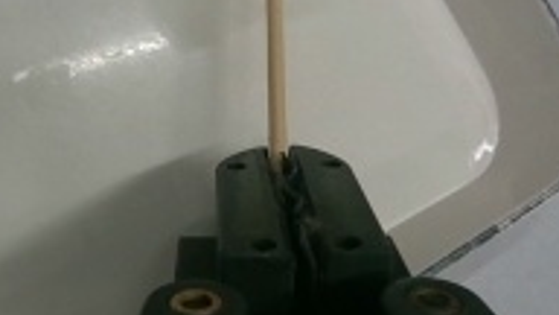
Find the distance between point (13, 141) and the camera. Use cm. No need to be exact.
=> about 10 cm
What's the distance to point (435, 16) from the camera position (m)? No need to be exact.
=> about 0.15 m
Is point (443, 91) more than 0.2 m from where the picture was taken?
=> nope
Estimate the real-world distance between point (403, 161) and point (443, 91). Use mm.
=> about 22 mm
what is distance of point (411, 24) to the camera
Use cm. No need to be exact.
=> about 15 cm
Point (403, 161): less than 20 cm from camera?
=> yep
